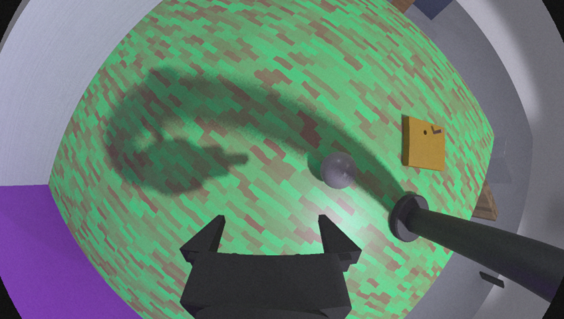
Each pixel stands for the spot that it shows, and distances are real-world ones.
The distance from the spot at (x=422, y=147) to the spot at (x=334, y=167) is 0.199 m.
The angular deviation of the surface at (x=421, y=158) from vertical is 90°.
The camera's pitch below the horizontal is 85°.
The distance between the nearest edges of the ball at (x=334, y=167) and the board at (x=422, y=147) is 0.114 m.
